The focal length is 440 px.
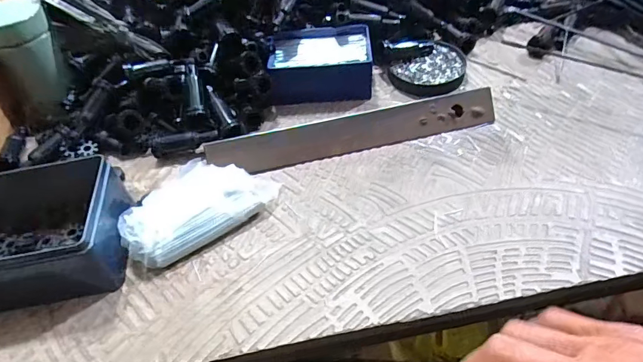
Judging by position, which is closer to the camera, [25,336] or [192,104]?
[25,336]

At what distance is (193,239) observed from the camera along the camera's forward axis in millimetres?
354

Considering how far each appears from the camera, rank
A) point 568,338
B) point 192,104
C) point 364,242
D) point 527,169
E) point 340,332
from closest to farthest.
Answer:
point 568,338, point 340,332, point 364,242, point 527,169, point 192,104

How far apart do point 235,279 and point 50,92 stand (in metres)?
0.31

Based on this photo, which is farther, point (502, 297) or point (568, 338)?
point (502, 297)

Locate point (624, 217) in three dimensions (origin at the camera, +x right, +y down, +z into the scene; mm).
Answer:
(247, 29, 355)

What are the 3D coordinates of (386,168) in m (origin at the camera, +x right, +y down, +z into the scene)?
(0.061, -0.011, 0.407)

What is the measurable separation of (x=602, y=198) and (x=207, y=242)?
33.4 cm

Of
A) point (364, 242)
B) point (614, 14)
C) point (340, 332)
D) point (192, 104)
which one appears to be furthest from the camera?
point (614, 14)

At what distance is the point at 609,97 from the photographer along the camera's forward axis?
0.45m

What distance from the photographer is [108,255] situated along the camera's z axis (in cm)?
34.1

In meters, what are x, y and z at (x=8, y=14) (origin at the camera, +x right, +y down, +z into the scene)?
(-0.312, -0.166, 0.434)

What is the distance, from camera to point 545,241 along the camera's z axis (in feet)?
1.13

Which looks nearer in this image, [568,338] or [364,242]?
[568,338]

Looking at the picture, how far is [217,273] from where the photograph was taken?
0.35 meters

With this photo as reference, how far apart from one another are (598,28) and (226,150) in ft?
1.54

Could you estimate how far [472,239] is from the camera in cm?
35.0

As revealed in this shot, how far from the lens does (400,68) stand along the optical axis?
0.49m

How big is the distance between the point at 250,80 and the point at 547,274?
32.3 centimetres

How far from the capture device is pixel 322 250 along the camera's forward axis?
1.161 ft

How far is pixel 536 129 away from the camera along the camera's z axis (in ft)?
1.40

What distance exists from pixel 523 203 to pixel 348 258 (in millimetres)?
158
